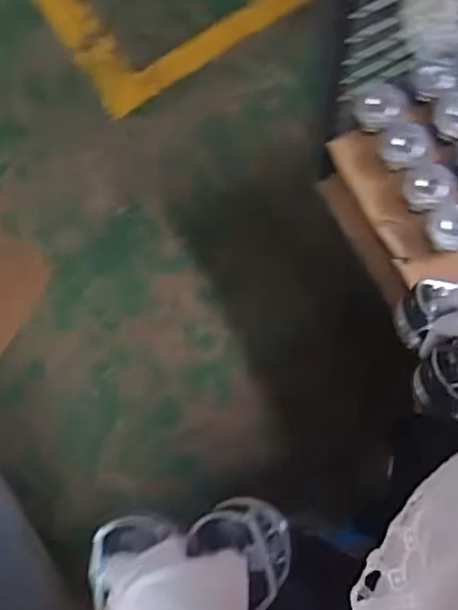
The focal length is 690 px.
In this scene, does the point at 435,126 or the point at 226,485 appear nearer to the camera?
the point at 435,126

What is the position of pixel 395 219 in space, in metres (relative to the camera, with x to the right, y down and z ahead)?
(0.261, -0.133, 1.062)

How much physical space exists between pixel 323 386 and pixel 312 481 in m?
0.19

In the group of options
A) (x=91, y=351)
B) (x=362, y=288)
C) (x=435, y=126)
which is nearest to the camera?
(x=435, y=126)

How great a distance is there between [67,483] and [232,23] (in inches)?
41.14

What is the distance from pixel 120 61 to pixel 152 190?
30.9cm

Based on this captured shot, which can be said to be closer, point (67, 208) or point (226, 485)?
point (226, 485)

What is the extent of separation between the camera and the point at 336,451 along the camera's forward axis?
133.8 cm

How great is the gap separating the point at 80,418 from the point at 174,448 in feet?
0.70

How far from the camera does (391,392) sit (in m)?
1.31

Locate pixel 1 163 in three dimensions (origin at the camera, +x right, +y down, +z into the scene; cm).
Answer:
(-47.1, -29.5, 146.5)

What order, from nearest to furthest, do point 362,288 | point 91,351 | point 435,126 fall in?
point 435,126 < point 362,288 < point 91,351

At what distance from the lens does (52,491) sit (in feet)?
4.62

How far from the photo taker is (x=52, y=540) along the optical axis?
1.40 m

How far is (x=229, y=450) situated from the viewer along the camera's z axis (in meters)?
1.37

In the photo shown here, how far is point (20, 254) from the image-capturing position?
151.9cm

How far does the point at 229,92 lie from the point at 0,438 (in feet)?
2.82

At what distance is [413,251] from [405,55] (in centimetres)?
29.1

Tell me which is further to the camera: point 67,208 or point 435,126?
point 67,208

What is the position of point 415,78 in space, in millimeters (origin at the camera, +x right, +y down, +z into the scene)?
(293, -352, 1069)

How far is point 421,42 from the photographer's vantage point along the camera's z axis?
3.255 ft

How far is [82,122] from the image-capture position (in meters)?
1.46

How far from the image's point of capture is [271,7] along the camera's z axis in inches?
60.49
